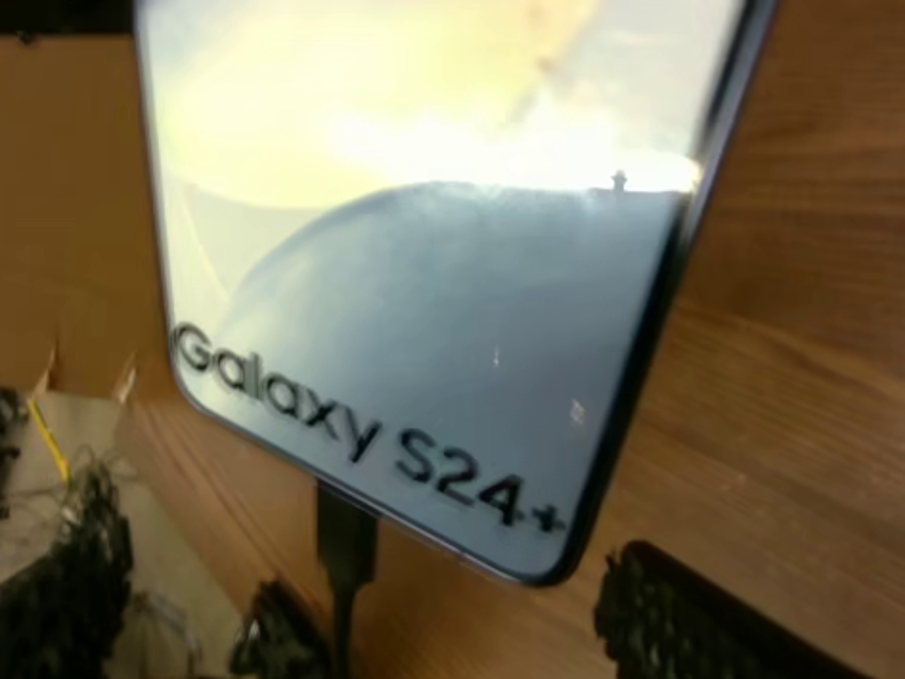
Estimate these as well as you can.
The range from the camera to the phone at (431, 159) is 6.7 cm.
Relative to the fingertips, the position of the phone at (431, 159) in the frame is higher.
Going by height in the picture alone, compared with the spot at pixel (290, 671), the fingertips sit higher.
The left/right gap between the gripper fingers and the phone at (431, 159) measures 0.6 cm right.
